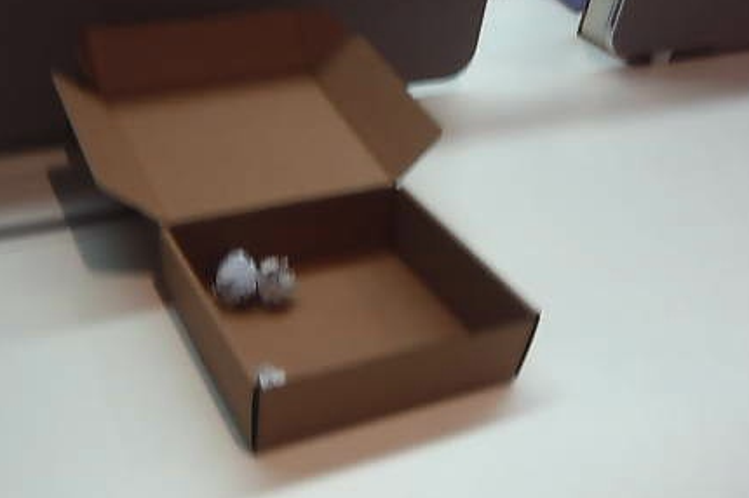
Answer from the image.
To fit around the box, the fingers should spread 25.3 cm.
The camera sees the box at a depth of 67.0 cm.
